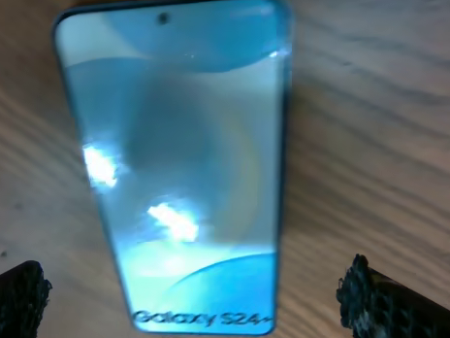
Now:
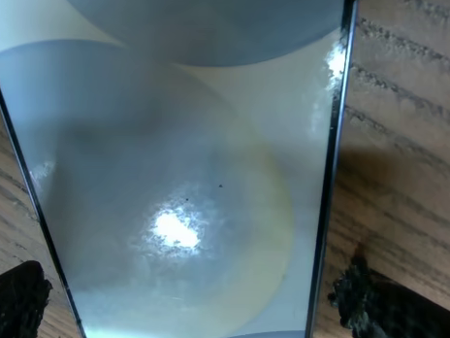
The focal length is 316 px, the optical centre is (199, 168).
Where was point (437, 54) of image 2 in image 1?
[346, 62]
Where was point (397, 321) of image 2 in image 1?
on the gripper
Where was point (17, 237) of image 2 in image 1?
[70, 194]
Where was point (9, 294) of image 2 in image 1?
on the gripper
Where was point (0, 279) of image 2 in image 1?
on the gripper
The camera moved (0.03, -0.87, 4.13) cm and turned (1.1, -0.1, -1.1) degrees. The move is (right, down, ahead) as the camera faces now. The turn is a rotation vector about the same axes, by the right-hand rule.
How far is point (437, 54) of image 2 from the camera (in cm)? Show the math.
In image 1: (346, 62)
Lens distortion: small
With the camera's turn undone = (346, 62) rotated by (-1.1, 0.1, 1.1) degrees = (348, 71)
Disparity in x = 348 - 437 = -89 px
Pixels from centre = 348 - 199 = 149 px
Depth = (focal length * move right - pixels from centre * move ahead) / disparity = (316 * 0.03 - 149 * 4.13) / (-89) = (9.48 - 615.37) / (-89) = -605.89 / (-89) = 6.8 cm
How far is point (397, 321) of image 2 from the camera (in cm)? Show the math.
In image 1: it moves with the camera, so can't triangulate
Depth: about 7.4 cm
